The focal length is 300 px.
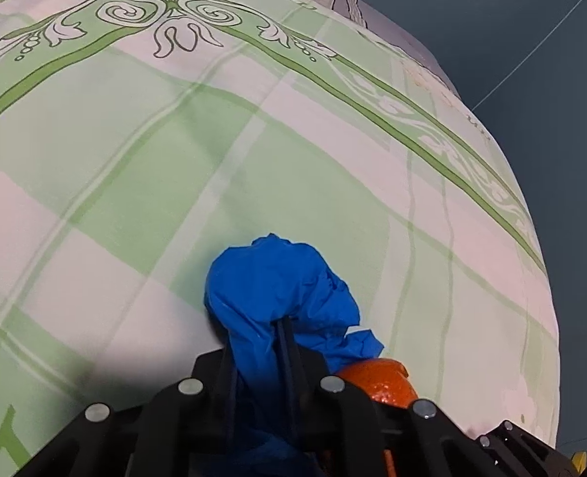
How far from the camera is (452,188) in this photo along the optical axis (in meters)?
0.26

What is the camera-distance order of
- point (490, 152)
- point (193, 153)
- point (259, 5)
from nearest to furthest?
1. point (193, 153)
2. point (259, 5)
3. point (490, 152)

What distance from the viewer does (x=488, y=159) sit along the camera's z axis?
348 mm

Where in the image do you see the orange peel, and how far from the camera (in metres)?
(378, 382), 0.105 metres

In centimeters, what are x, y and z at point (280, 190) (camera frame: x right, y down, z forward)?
(-0.6, -2.5, 15.5)

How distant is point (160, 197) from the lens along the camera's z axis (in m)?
0.12

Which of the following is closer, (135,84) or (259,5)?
(135,84)

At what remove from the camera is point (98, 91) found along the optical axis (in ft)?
0.43

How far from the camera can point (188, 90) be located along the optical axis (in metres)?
0.16

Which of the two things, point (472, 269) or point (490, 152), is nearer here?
point (472, 269)

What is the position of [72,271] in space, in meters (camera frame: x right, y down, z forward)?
(-0.081, 0.012, 0.089)

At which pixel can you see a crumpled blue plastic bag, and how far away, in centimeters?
[280, 284], 11.2 centimeters

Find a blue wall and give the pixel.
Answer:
(550, 43)

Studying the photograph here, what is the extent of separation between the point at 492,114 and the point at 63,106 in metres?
1.56

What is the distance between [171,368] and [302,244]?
0.07 metres

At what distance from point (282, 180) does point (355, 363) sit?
0.10 m

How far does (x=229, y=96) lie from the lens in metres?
0.17

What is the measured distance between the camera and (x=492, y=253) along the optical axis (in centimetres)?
24.2

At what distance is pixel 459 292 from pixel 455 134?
0.750ft

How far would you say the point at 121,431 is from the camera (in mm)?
56

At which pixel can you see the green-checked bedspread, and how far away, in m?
(108, 215), 0.107 m
